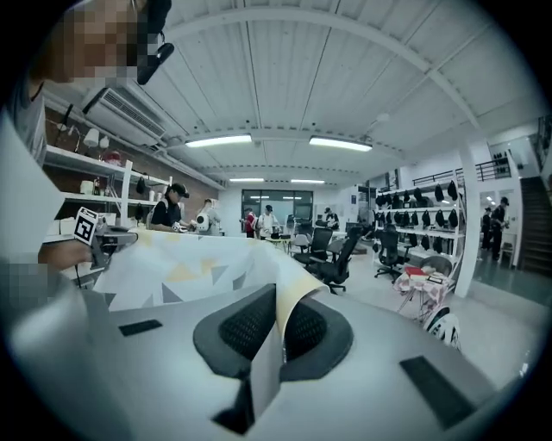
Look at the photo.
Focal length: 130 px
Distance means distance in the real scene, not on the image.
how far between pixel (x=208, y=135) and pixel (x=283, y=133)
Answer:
175.7 centimetres or so.
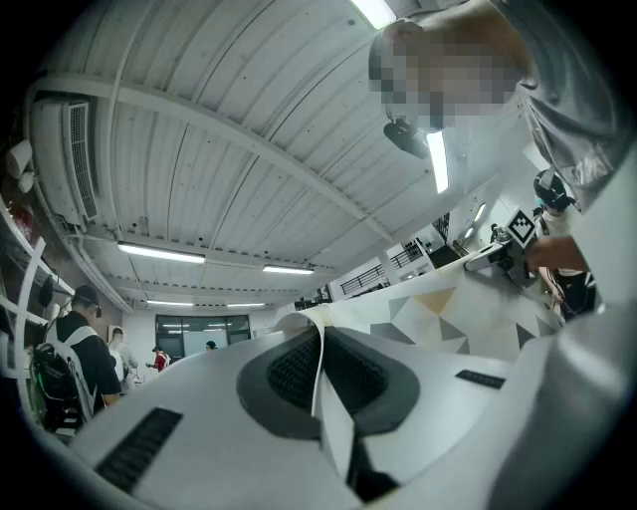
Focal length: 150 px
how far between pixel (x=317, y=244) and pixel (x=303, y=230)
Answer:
61.3 centimetres or so.
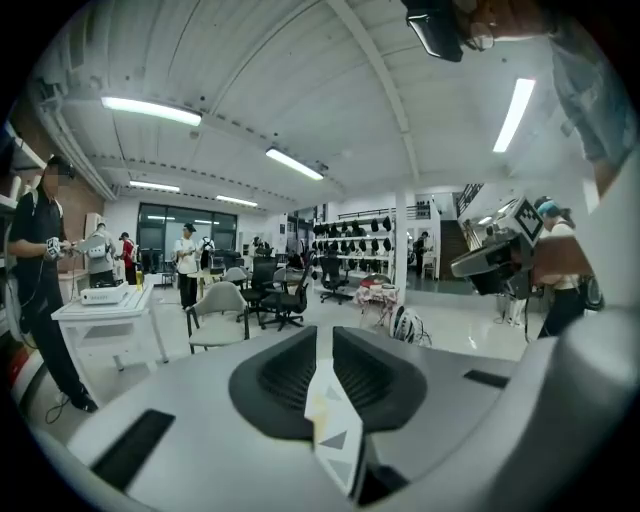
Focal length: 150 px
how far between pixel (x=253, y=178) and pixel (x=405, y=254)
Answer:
408.8 centimetres or so.
